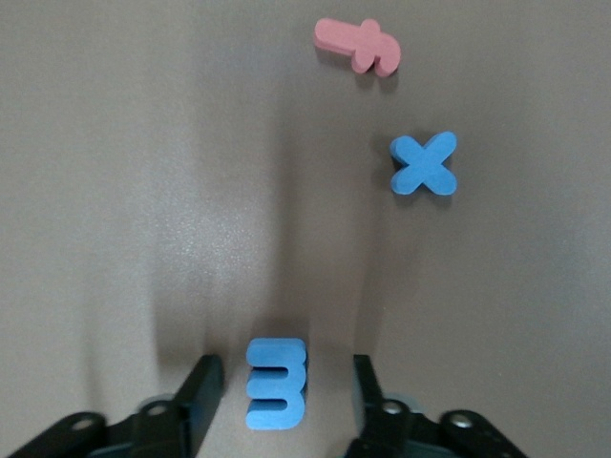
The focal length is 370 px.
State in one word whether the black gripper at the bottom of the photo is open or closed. Open
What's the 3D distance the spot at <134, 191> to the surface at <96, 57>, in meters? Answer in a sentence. From the spot at <134, 191> to the surface at <96, 57> it is 0.053 metres.
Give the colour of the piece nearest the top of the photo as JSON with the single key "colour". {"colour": "pink"}
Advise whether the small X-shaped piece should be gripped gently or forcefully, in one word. Gently
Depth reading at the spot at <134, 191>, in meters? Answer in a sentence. The spot at <134, 191> is at a depth of 0.147 metres.
